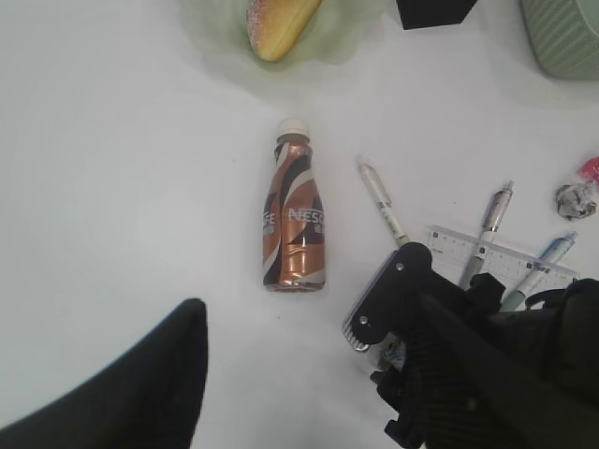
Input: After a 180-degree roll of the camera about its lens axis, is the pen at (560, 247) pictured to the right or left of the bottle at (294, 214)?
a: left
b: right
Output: a
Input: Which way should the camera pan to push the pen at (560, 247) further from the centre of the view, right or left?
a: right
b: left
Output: b
